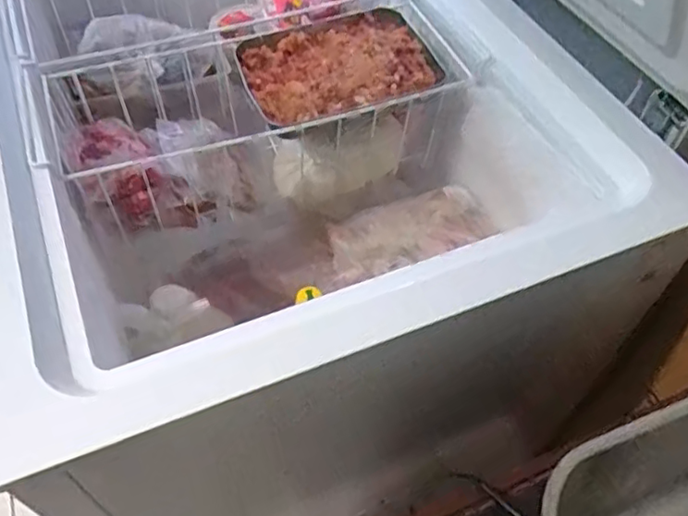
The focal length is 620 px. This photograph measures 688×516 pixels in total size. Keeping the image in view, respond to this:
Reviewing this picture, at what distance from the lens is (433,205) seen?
0.892 m

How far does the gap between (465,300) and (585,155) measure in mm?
283

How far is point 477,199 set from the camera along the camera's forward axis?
0.930 metres

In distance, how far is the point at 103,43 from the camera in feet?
2.986

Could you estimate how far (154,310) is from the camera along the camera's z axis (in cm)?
73.6

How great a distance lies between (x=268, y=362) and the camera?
54.5 cm

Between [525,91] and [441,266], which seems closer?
[441,266]

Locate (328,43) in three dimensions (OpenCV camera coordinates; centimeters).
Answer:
(-2.2, -30.4, 88.5)

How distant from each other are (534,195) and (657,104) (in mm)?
167

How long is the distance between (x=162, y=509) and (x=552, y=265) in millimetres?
490

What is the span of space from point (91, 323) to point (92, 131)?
0.266m

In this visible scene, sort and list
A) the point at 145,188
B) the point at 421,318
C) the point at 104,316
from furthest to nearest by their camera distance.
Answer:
1. the point at 145,188
2. the point at 104,316
3. the point at 421,318

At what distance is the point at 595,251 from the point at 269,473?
0.436 meters

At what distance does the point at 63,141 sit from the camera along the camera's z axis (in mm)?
796

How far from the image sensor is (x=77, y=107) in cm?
91.2

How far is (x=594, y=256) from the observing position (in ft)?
1.921

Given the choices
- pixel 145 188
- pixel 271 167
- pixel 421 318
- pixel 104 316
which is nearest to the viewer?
pixel 421 318

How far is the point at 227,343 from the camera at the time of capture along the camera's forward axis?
1.765ft

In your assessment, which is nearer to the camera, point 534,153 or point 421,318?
point 421,318

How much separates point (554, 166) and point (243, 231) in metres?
0.523

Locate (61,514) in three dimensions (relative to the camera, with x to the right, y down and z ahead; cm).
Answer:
(-28.1, 25.5, 61.7)

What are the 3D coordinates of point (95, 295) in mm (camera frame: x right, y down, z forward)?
(-290, 44, 726)

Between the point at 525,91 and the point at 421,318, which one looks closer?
the point at 421,318
